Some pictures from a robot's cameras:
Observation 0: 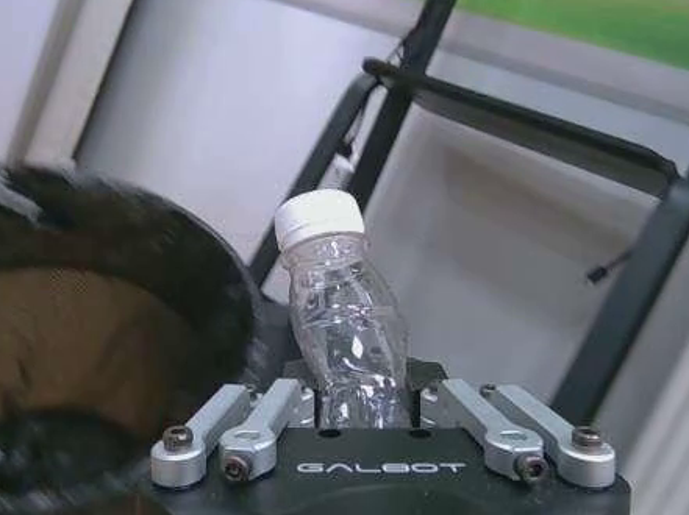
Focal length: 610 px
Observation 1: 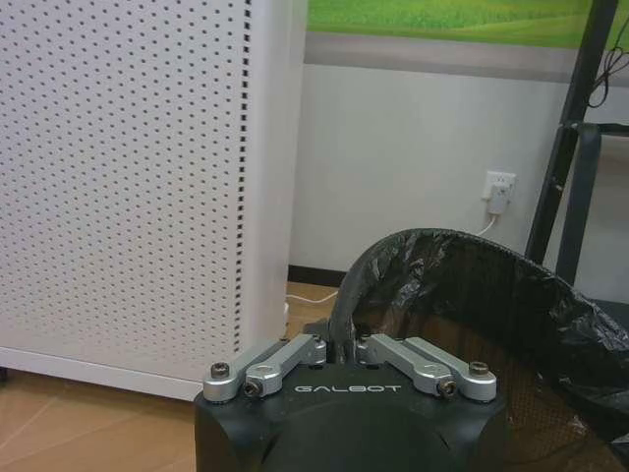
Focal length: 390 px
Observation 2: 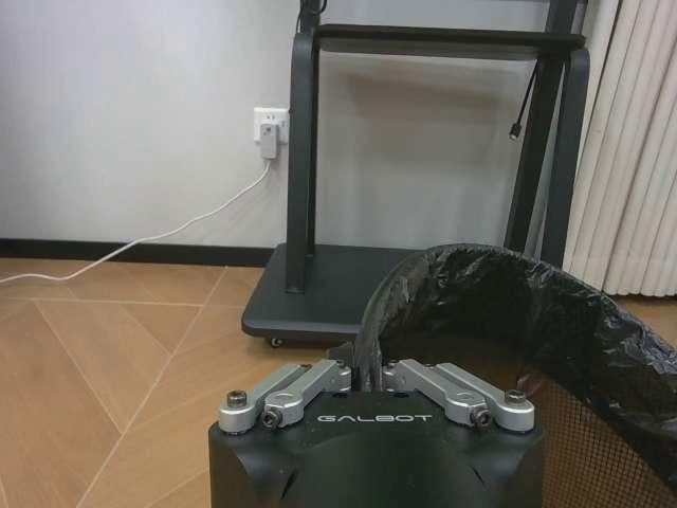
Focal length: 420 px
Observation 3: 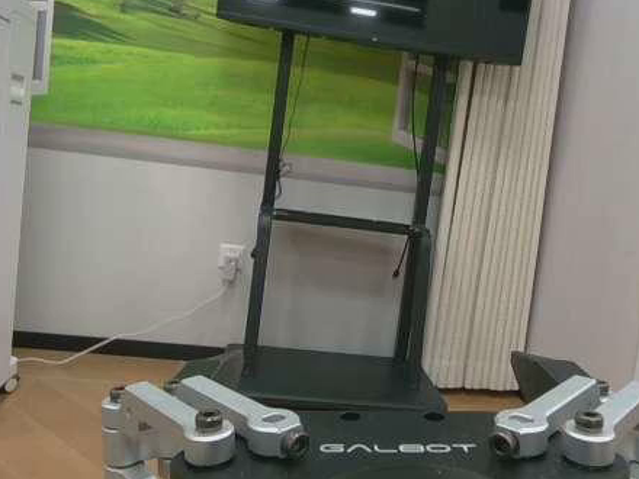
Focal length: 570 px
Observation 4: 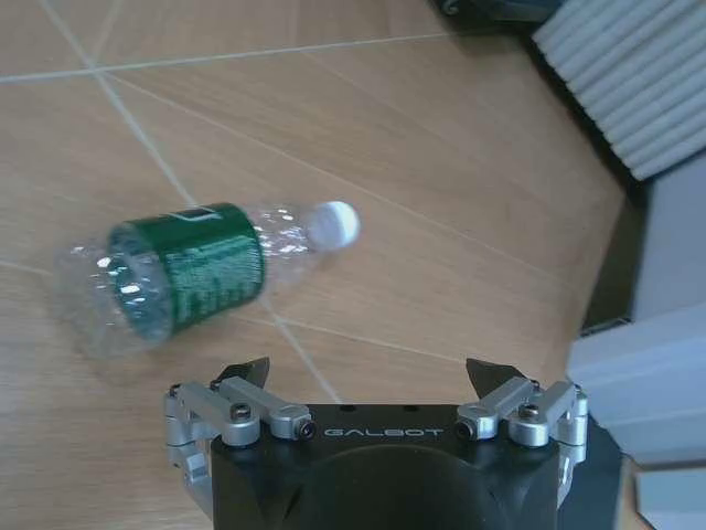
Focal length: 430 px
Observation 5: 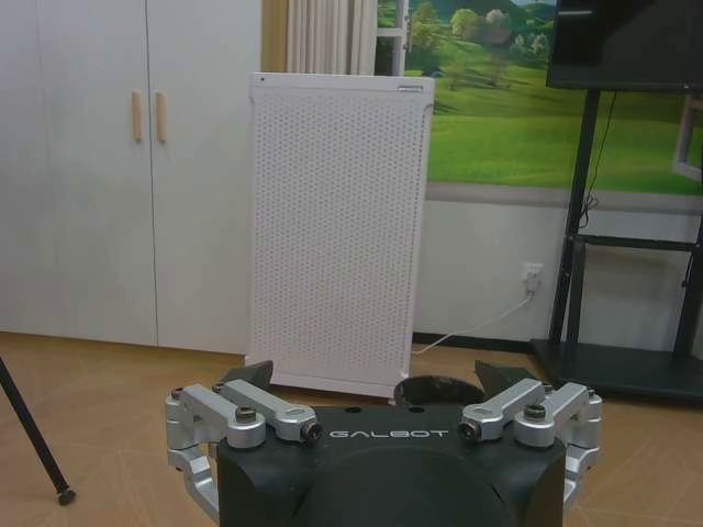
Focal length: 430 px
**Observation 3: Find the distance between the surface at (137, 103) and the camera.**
1.92 metres.

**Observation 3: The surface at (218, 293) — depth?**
2.04 metres.

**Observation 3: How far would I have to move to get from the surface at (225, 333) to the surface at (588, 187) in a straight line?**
1.33 metres.

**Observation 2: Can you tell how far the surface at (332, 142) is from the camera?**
1.08 metres.

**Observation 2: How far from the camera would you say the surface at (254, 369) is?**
0.77 metres.

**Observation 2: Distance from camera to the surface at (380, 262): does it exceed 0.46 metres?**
Yes.

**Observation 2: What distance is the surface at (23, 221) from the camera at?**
1.15 metres.

